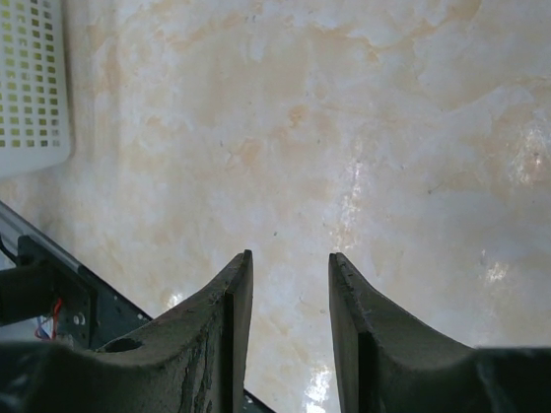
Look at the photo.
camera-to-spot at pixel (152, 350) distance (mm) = 70
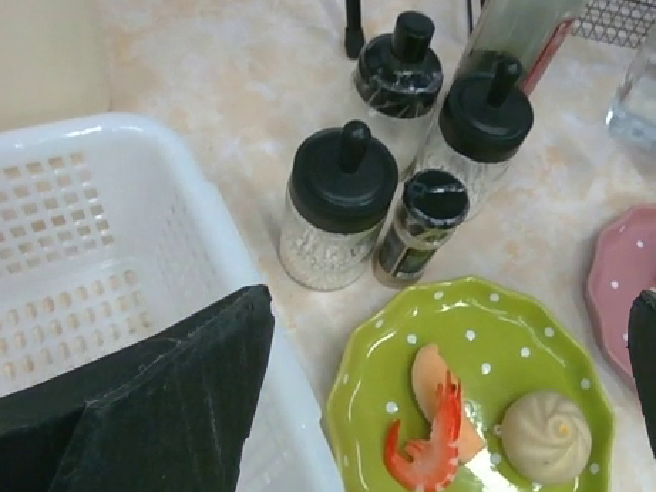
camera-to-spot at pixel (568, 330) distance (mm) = 451
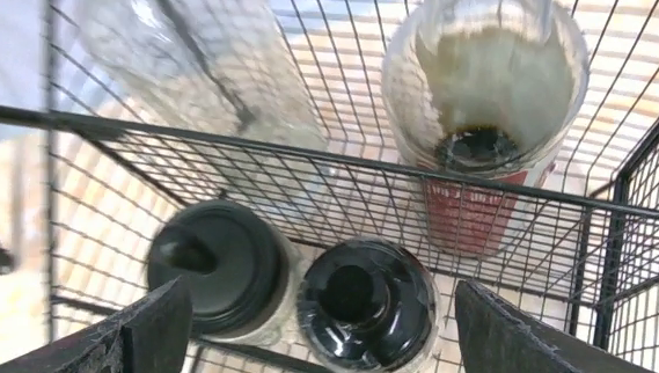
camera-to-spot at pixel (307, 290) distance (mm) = 208
